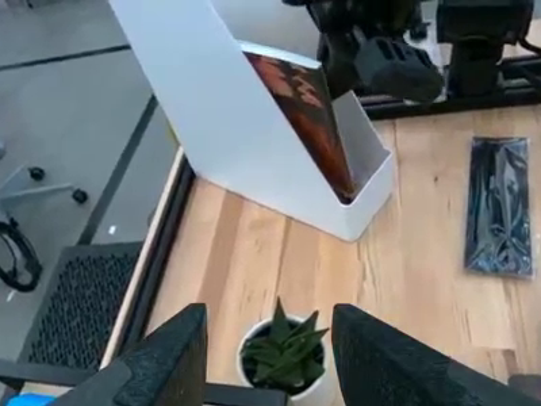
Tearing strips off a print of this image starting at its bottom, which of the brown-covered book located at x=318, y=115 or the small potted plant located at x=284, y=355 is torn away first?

the small potted plant

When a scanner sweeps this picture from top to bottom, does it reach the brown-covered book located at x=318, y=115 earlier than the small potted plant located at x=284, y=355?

yes

